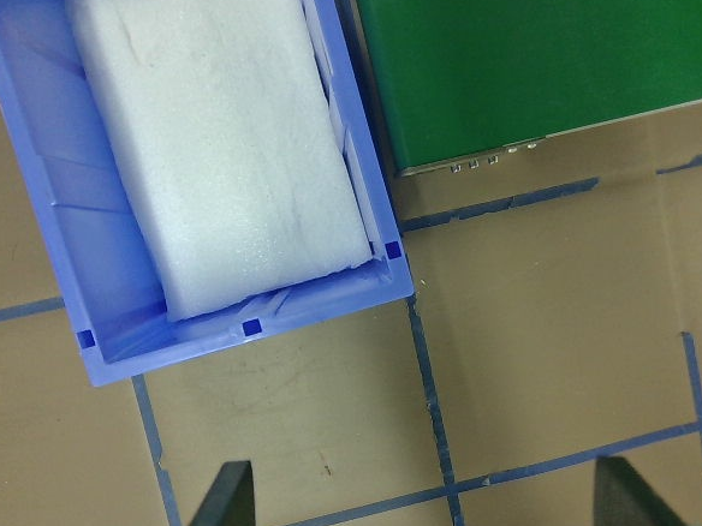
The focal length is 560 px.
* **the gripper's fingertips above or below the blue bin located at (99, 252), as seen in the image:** below
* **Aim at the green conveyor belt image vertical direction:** up
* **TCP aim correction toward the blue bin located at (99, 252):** 19.2 cm to the left and 4.9 cm up
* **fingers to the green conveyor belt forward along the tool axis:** 25.6 cm
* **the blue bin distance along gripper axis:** 20.7 cm
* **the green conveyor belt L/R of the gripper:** right
